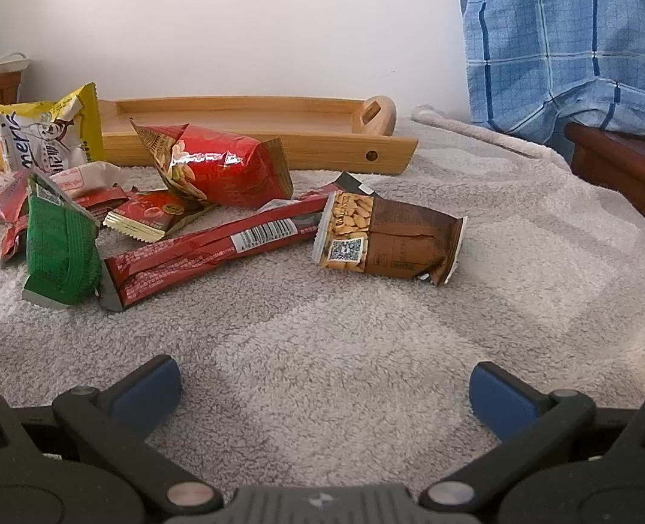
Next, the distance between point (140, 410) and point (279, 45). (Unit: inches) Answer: 28.0 inches.
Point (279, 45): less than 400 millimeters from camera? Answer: No.
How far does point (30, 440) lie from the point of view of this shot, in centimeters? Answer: 6.3 centimeters.
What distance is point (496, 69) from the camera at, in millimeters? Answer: 583 millimeters.
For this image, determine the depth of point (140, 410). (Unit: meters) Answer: 0.100 meters.
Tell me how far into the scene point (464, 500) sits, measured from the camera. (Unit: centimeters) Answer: 5.6 centimeters.
